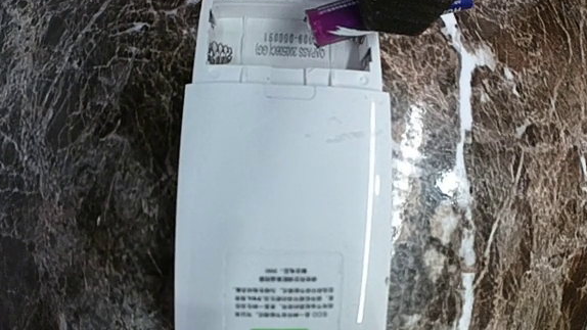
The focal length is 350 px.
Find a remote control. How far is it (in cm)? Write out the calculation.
Position in the image: (283, 244)
Opposite edges: (176, 206), (391, 206)
Size in pixels = 391 - 176 = 215 px
Real size ≈ 5.4 cm
Depth = focal length × real size / size in pixels = 350 × 5.4 / 215 = 8.8 cm
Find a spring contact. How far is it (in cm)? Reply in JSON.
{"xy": [219, 52], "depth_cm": 9.4}
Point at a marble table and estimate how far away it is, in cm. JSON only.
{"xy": [53, 193], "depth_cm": 9.8}
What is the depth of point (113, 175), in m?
0.100
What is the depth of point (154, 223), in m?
0.099
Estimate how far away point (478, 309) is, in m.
0.102
